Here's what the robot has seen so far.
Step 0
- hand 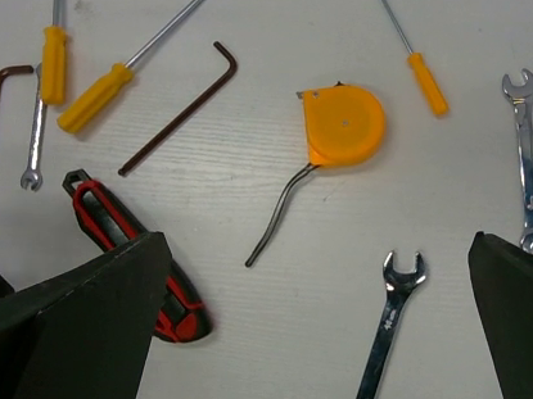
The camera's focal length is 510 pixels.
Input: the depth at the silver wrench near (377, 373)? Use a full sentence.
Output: The distance between the lens and the silver wrench near (377, 373) is 32.3 cm.
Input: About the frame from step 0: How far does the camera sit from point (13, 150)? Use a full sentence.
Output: The z-distance from the camera to point (13, 150) is 42.3 cm.
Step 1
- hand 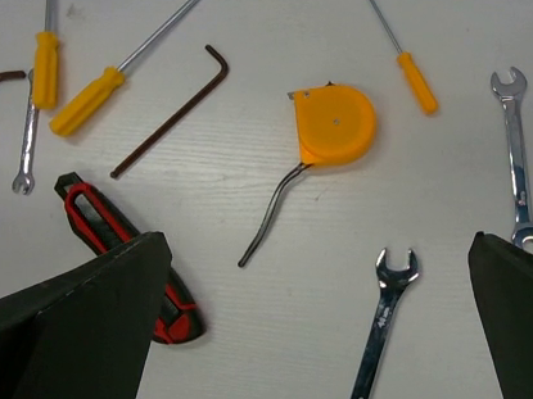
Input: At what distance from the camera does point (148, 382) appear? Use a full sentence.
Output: Point (148, 382) appears at a camera distance of 35.7 cm.
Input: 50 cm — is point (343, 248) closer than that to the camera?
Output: Yes.
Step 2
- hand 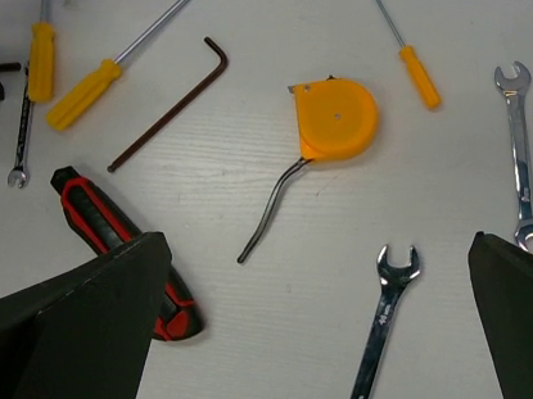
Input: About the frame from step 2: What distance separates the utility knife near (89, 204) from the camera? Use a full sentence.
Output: Relative to the camera, the utility knife near (89, 204) sits at a depth of 36.9 cm.
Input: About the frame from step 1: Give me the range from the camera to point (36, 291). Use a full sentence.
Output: Point (36, 291) has a depth from the camera of 10.3 cm.
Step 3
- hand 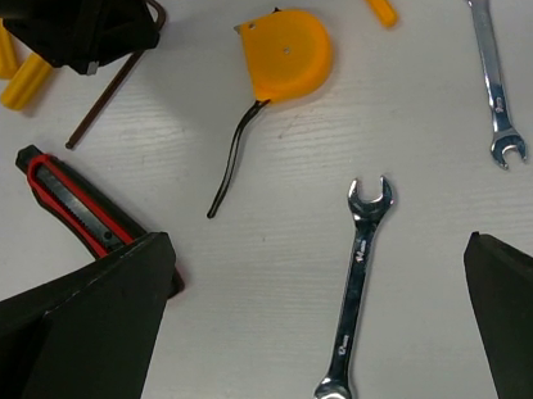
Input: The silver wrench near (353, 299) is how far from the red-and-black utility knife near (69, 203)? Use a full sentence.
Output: A string stretched from the red-and-black utility knife near (69, 203) to the silver wrench near (353, 299) would measure 20.4 cm.
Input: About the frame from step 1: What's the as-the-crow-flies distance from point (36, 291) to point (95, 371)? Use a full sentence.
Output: Point (36, 291) and point (95, 371) sit about 2.1 cm from each other.
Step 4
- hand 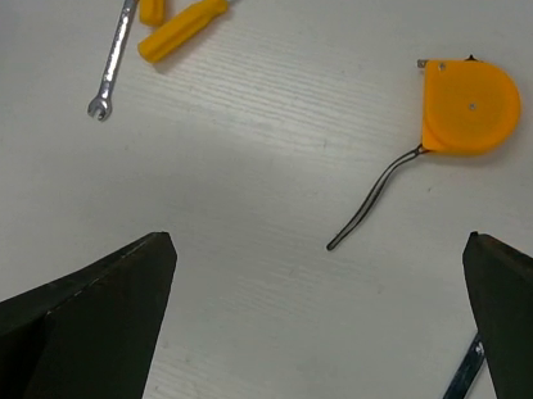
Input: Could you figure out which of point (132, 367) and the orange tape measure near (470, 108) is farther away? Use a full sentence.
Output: Looking at point (132, 367) and the orange tape measure near (470, 108), the one further back is the orange tape measure near (470, 108).
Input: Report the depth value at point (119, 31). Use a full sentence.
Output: Point (119, 31) is at a depth of 36.8 cm.
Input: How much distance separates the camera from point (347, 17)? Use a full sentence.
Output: In this image, the depth of point (347, 17) is roughly 32.8 cm.
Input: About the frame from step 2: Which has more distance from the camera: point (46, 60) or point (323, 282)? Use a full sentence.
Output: Of point (323, 282) and point (46, 60), the more remote from the camera is point (46, 60).
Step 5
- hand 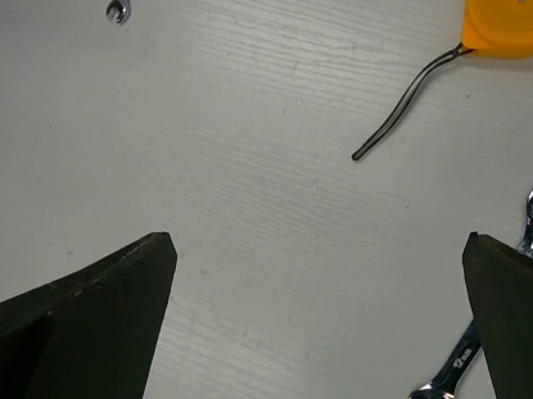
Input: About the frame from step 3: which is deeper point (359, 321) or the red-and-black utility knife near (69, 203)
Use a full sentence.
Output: Measured from the camera, the farther of point (359, 321) and the red-and-black utility knife near (69, 203) is the red-and-black utility knife near (69, 203).
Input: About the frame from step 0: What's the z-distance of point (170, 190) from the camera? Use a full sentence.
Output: Relative to the camera, point (170, 190) sits at a depth of 38.5 cm.
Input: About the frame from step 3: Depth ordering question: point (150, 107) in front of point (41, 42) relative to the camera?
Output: No.
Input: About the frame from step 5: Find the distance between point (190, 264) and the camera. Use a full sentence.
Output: The picture puts point (190, 264) at a depth of 31.3 cm.
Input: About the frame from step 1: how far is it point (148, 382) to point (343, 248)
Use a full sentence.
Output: A string stretched from point (148, 382) to point (343, 248) would measure 16.1 cm.
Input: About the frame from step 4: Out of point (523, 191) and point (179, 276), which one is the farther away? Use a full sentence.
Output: Depth comparison of point (523, 191) and point (179, 276): the farther is point (179, 276).
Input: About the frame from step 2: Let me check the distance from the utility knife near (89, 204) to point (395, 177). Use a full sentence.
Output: distance from the utility knife near (89, 204) to point (395, 177) is roughly 21.5 cm
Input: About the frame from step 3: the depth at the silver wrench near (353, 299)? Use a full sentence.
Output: The z-distance from the camera to the silver wrench near (353, 299) is 30.8 cm.
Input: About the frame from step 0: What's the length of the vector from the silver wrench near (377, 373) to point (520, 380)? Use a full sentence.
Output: A straight line from the silver wrench near (377, 373) to point (520, 380) would be 22.8 cm long.
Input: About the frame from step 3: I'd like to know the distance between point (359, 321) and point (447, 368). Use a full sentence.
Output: A string stretched from point (359, 321) to point (447, 368) would measure 5.7 cm.
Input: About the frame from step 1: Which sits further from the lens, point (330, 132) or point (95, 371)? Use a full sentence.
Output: Checking point (95, 371) against point (330, 132), the farther from the camera turns out to be point (330, 132).
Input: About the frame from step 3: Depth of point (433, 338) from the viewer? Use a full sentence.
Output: The depth of point (433, 338) is 29.4 cm.
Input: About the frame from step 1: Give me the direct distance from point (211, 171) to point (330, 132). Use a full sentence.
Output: The Euclidean distance from point (211, 171) to point (330, 132) measures 9.5 cm.
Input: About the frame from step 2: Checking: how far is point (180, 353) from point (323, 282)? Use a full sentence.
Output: The segment joining point (180, 353) and point (323, 282) has a length of 10.7 cm.
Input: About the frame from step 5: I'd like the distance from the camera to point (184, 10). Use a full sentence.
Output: The range from the camera to point (184, 10) is 32.5 cm.
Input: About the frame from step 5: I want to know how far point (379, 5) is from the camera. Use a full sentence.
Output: Point (379, 5) sits 28.3 cm from the camera.
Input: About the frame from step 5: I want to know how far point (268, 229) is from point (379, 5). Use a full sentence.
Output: Measured point to point, point (268, 229) and point (379, 5) are 14.5 cm apart.
